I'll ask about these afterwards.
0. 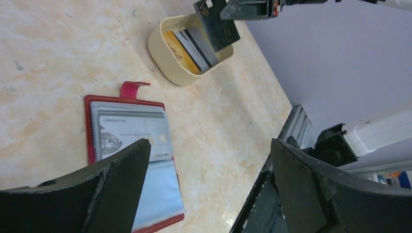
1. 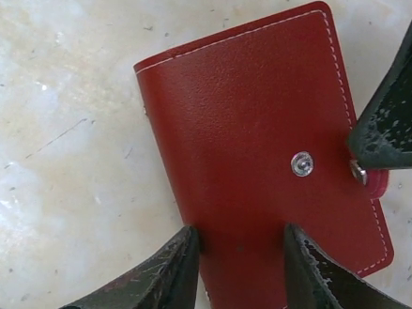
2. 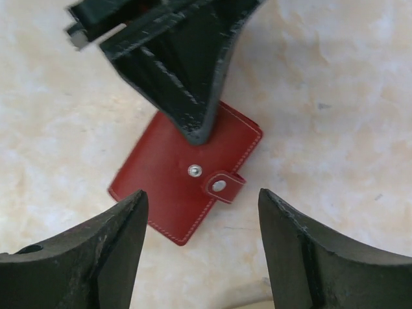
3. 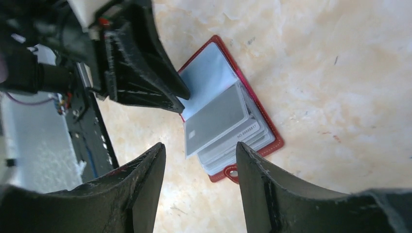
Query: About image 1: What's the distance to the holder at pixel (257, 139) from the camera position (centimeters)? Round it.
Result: 14 cm
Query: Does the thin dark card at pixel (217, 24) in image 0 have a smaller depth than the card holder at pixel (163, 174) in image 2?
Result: no
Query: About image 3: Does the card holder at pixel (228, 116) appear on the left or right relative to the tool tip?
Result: right
